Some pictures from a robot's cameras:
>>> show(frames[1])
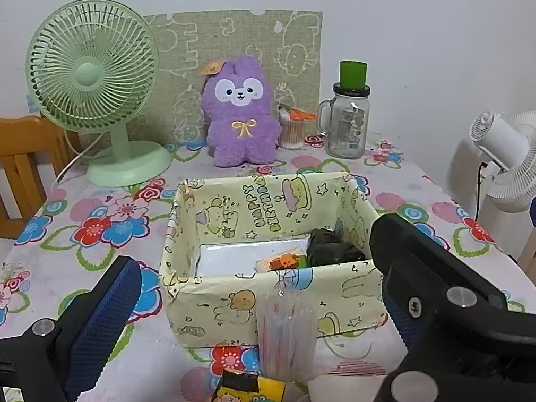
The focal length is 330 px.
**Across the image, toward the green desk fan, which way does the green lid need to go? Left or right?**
left

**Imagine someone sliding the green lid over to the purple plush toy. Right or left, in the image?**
left

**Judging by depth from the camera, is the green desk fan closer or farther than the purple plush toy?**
closer

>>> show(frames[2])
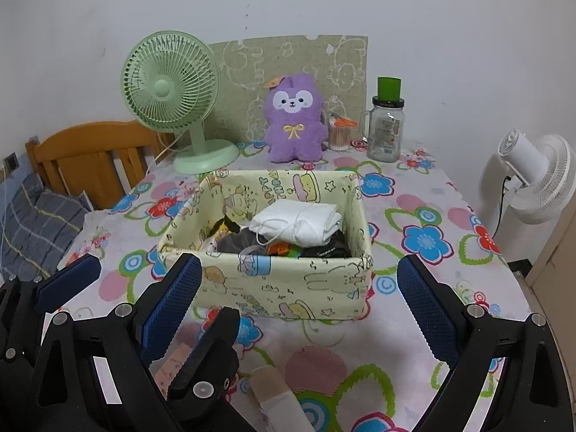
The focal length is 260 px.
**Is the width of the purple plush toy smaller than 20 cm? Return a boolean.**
True

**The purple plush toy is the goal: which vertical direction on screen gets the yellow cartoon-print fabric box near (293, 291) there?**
up

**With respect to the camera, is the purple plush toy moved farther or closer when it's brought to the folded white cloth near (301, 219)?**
closer

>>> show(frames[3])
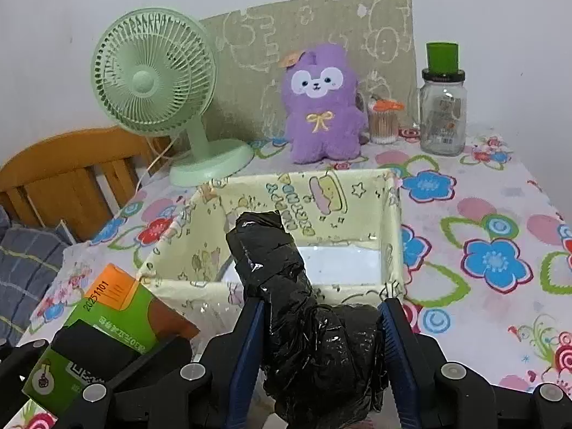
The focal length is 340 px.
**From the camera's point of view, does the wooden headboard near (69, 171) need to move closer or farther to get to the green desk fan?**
closer

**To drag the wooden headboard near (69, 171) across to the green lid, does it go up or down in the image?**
up

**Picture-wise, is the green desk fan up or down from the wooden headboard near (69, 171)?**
up

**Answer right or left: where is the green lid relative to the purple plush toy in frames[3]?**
right

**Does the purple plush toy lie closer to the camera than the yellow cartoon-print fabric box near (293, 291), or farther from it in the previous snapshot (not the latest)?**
farther

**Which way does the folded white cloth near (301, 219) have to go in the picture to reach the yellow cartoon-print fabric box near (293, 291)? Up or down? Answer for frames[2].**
down

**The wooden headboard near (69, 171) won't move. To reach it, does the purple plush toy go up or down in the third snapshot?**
down

